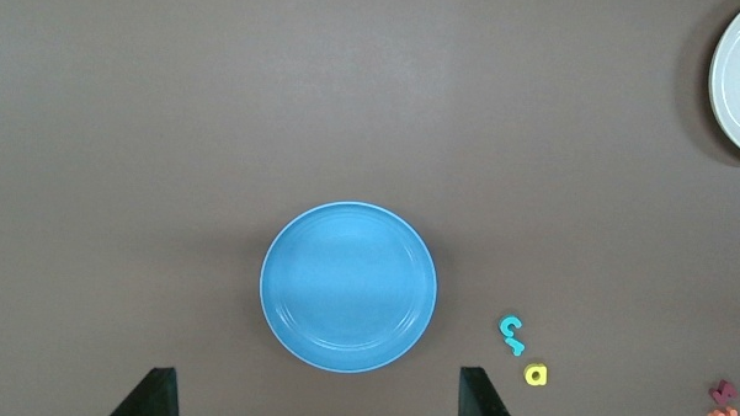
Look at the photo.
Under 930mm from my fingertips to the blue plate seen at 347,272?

yes

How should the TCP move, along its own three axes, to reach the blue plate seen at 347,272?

right by 7mm; down by 59mm; forward by 388mm

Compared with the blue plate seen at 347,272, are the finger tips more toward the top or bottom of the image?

bottom

